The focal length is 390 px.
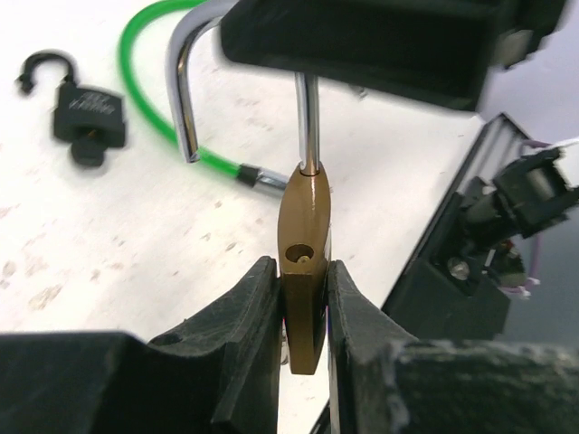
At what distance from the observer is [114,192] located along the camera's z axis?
35.2cm

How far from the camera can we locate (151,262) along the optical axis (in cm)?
33.6

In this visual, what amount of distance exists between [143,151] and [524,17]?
339 millimetres

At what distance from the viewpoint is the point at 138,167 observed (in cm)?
37.2

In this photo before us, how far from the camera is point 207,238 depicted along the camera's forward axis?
0.37 m

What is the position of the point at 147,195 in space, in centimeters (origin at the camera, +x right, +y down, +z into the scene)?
(-12.7, -1.9, 36.2)

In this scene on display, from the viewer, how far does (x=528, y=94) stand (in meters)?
0.65

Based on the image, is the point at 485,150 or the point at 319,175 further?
the point at 485,150

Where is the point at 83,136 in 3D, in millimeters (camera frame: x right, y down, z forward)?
(-174, -68, 344)

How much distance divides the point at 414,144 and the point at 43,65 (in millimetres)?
447

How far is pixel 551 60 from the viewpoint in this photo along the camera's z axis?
59.8 centimetres

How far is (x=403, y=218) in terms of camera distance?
0.48 m

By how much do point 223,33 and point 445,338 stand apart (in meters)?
0.40

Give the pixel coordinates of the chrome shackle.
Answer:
[182, 100]

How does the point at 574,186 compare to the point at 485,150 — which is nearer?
the point at 574,186

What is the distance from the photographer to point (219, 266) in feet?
1.18

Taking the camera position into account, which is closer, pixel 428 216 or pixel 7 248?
pixel 7 248

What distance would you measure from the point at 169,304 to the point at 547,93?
0.67m
